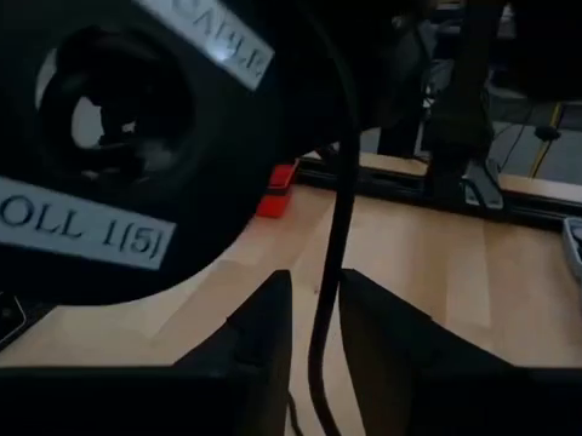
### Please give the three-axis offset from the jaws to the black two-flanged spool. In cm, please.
left by 3.0, up by 3.9, back by 2.4

